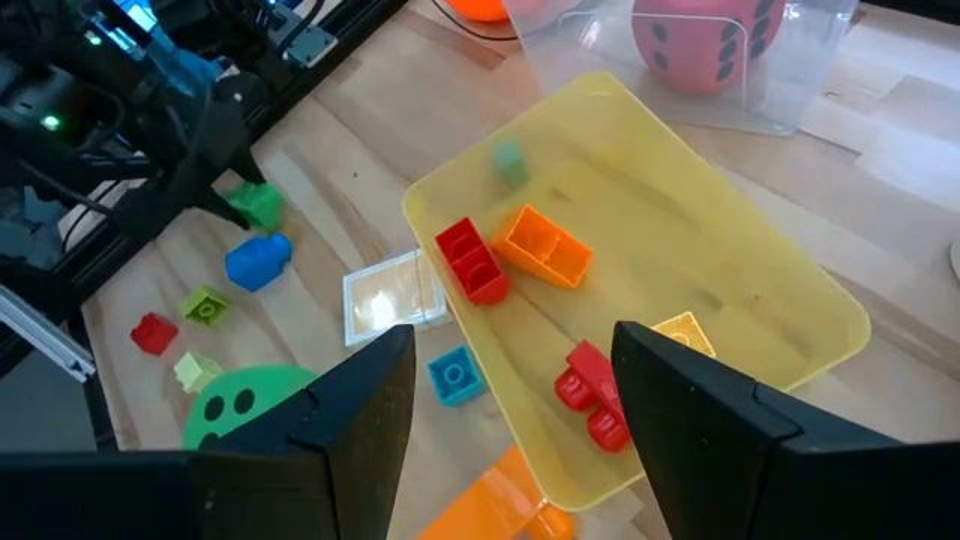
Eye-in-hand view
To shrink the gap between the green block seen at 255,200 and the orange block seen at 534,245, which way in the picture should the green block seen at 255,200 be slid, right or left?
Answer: Right.
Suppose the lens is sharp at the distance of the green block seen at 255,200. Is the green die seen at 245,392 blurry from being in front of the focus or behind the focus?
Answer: In front of the focus.
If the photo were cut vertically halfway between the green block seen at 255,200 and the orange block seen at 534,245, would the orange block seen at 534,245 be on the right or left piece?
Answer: Right.
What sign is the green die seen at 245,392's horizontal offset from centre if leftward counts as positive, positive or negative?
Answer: Positive.
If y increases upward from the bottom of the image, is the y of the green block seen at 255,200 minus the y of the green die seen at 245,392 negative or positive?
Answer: Positive.
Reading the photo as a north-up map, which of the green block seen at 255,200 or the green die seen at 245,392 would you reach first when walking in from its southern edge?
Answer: The green die.
